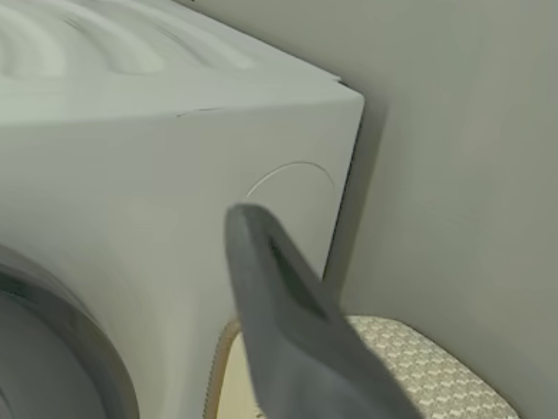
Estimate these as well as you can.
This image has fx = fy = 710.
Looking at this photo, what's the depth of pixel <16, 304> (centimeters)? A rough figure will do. 45 centimeters.
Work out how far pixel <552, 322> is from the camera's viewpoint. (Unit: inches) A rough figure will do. 21 inches.
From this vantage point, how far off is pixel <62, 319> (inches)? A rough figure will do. 19 inches.
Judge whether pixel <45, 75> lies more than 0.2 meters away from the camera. Yes.
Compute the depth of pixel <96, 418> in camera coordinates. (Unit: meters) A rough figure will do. 0.54 meters.
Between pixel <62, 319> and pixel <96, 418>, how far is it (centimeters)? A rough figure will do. 10 centimeters.
